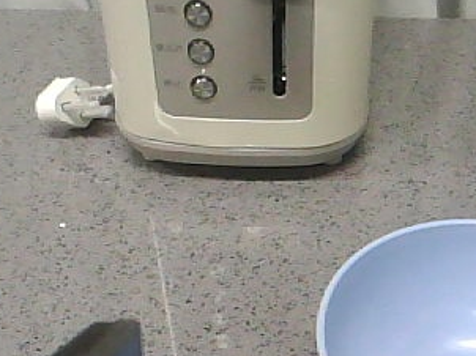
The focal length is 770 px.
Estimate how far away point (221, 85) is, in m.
0.410
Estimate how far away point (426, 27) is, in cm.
64.3
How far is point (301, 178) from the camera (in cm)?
45.4
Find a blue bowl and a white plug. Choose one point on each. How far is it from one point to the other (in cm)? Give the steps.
Blue bowl: pixel (426, 312), depth ≈ 33.8 cm
White plug: pixel (68, 103), depth ≈ 47.2 cm
Offset across the image ≈ 22.7 cm
Depth offset = 47.2 - 33.8 = 13.4 cm
Straight-line distance = √(offset across the image² + depth offset²) = √(22.7² + 13.4²) = 26.4 cm
